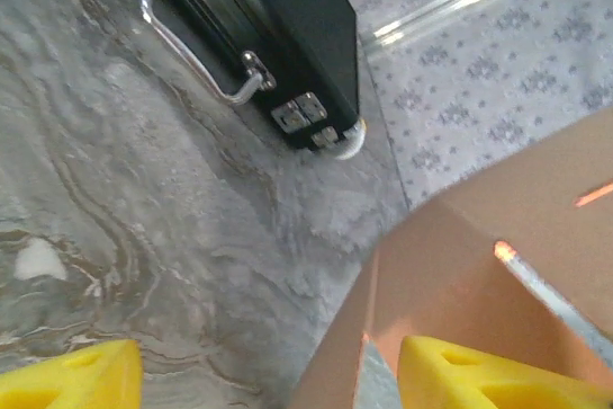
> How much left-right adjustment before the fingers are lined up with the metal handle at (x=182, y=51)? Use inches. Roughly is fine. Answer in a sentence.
The horizontal offset in the image from the tool tip to the metal handle at (x=182, y=51) is 2in left.
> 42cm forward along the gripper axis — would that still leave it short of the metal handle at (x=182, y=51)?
no
